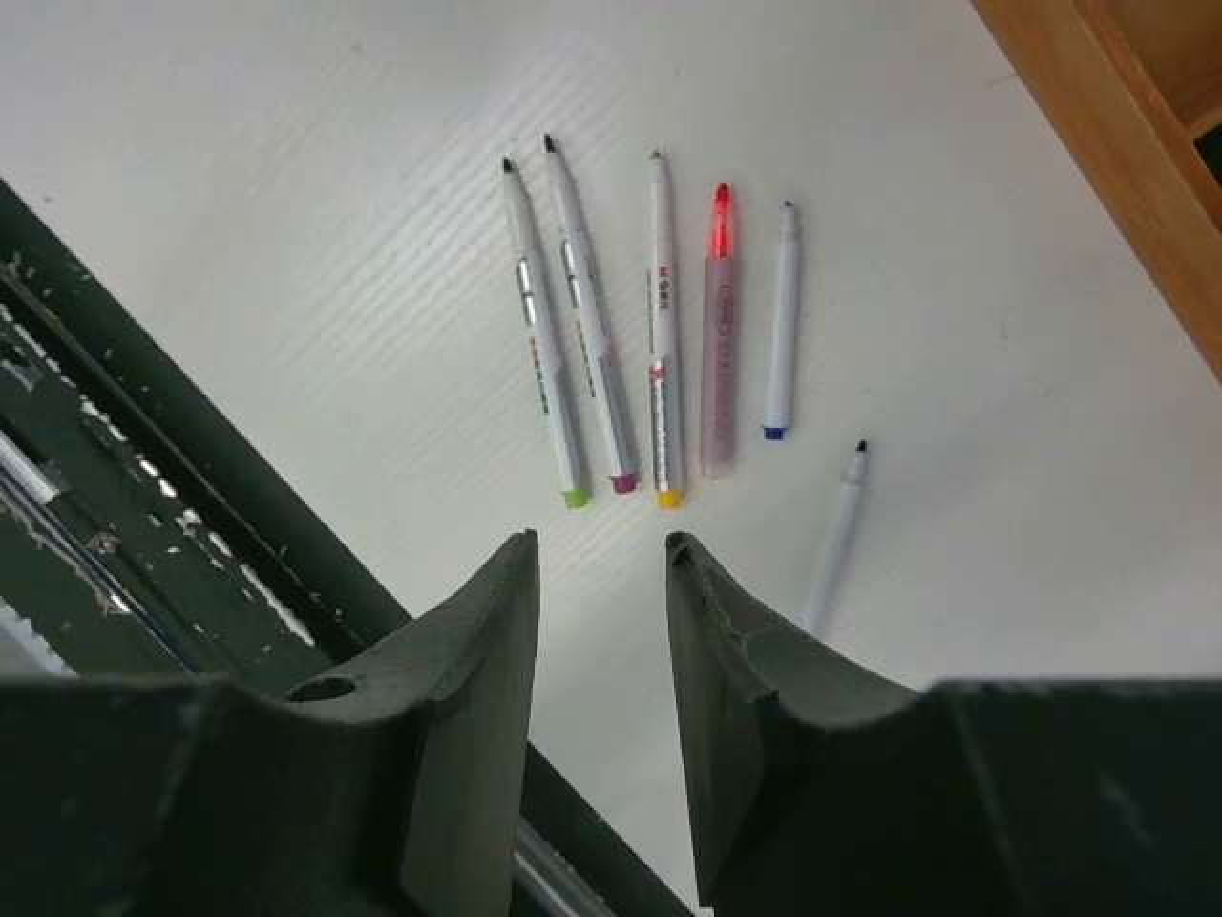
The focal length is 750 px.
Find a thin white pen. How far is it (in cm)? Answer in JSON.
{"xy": [527, 258], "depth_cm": 27.6}
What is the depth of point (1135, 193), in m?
0.225
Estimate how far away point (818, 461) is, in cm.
28.0
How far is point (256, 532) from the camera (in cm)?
33.6
